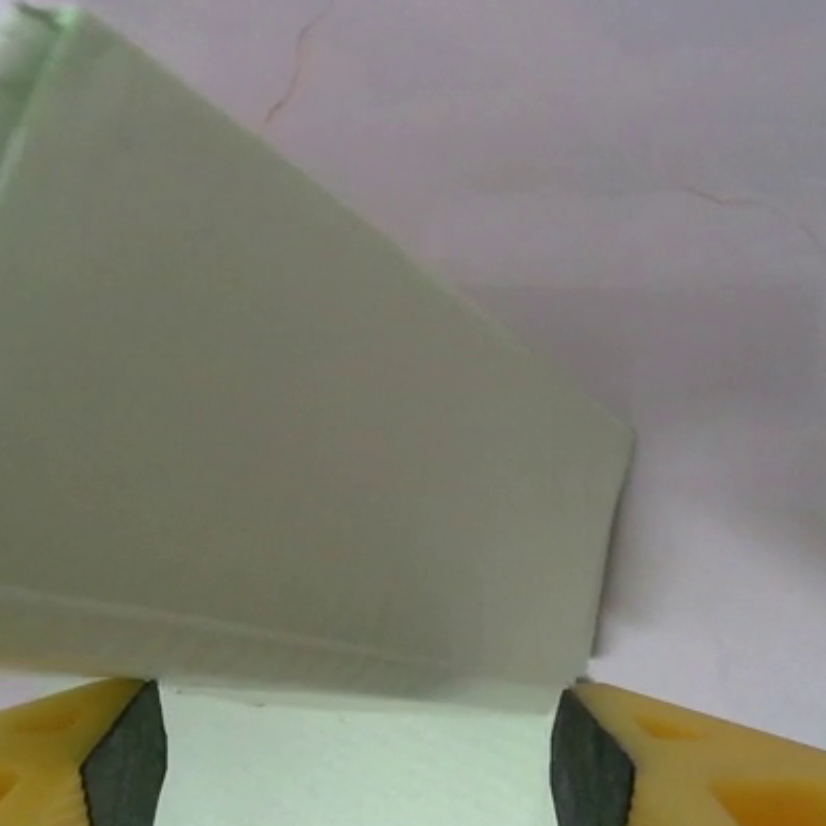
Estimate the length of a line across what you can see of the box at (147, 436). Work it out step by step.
Physical size ~ 4.8 cm
Endpoints: (133, 677), (170, 74)
Apparent size = sqrt((170 - 133)**2 + (677 - 74)**2) = 604 px
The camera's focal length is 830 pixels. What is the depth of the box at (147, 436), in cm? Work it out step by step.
Depth = focal length * physical size / apparent size = 830 * 4.8 / 604 = 6.6 cm
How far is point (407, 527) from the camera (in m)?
0.089
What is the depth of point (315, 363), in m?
0.075
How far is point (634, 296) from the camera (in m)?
0.125
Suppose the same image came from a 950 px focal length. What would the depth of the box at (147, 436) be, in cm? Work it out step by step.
Depth = focal length * physical size / apparent size = 950 * 4.8 / 604 = 7.5 cm
